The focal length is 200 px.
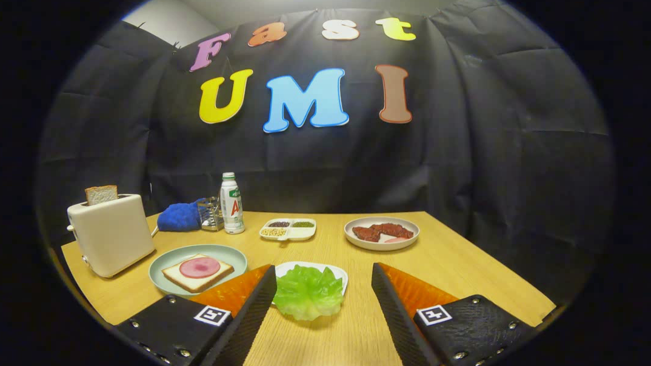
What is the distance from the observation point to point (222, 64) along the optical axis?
31.37 inches

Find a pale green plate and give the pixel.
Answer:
[168,264]

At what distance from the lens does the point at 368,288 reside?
0.936 feet

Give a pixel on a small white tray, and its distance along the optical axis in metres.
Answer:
(339, 272), 0.335 metres

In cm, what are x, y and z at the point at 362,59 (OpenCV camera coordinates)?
(15.9, -62.6, 69.9)

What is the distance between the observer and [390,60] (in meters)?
0.685

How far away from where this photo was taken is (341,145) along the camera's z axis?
2.482 ft

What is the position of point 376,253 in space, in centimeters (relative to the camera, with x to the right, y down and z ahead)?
(11.6, 18.4, 41.6)

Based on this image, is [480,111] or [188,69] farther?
[188,69]

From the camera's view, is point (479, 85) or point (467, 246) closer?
point (467, 246)

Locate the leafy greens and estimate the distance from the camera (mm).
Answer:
(308, 292), 231 mm

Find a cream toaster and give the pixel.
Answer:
[110,235]

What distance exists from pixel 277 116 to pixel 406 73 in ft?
1.962

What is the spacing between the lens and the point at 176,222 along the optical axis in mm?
498

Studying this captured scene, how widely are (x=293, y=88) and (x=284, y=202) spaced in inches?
22.11

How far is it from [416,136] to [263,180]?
2.199ft

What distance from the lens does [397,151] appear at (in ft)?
2.467

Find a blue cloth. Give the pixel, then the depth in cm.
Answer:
(179, 216), 52.0 cm

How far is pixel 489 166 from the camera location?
0.538 m

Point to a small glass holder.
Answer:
(211,213)

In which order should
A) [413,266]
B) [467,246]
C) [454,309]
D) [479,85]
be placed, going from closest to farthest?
[454,309]
[413,266]
[467,246]
[479,85]

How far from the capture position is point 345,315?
0.727 feet

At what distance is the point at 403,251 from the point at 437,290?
0.359 m
